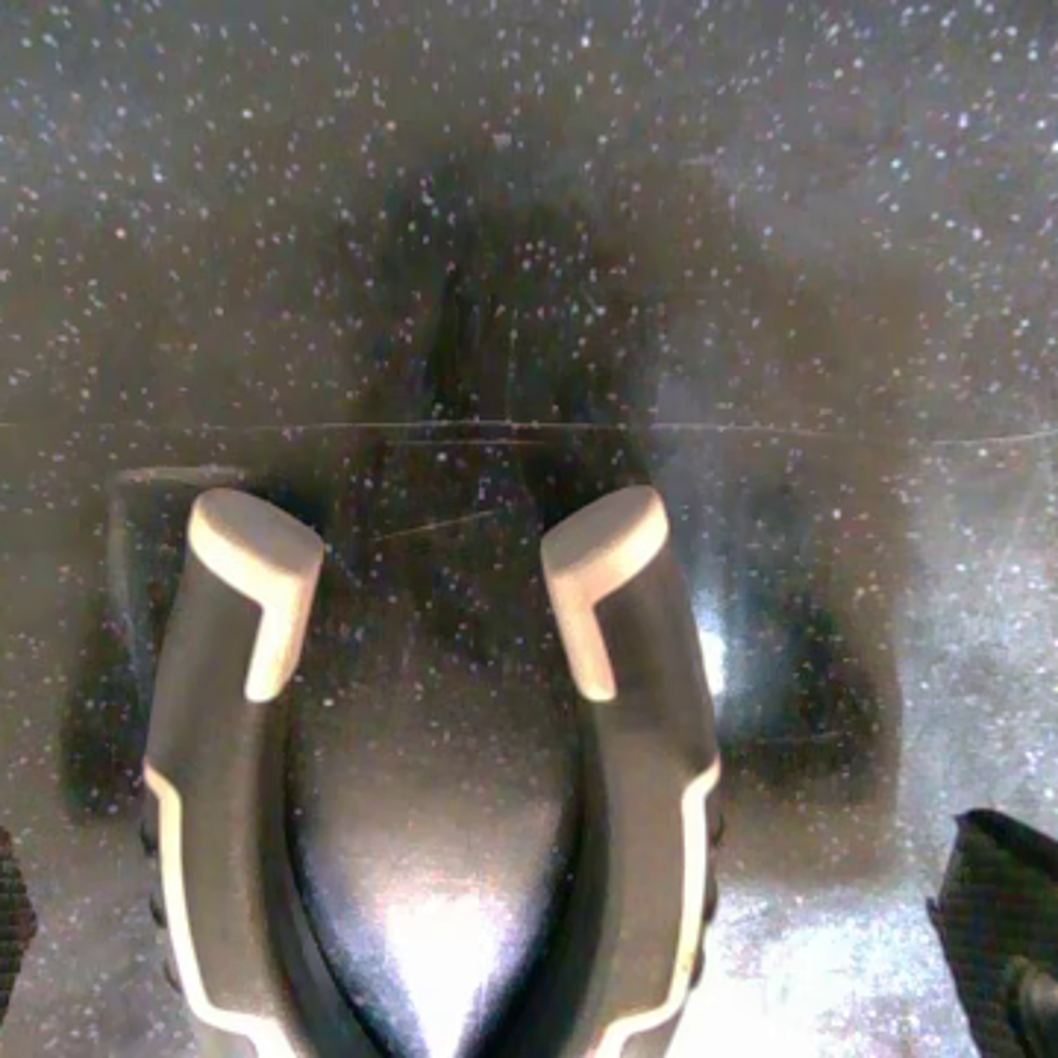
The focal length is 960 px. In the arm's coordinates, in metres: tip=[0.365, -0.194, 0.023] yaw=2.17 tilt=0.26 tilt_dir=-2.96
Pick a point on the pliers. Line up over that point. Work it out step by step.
Pliers: pixel (248, 739)
Where the gripper would land: (457, 828)
Error right in the image ~ -0.019 m
Error up in the image ~ 0.018 m
Image right, in the arm's axes = (cos(yaw), sin(yaw)) = (cos(2.17), sin(2.17)) = (-0.564, 0.826)
Image up, in the arm's axes = (-sin(yaw), cos(yaw)) = (-0.826, -0.564)
Move = error right * image right + error up * image up = -0.019 * (-0.564, 0.826) + 0.018 * (-0.826, -0.564) = (-0.004, -0.026) m
Goal = tip + move = (0.365, -0.194) + (-0.004, -0.026) = (0.361, -0.220) m
Length of the move = sqrt((-0.004)**2 + (-0.026)**2) = 0.026 m
Lined up before moving (within 0.02 m)? 0.026 >= 0.02, so no
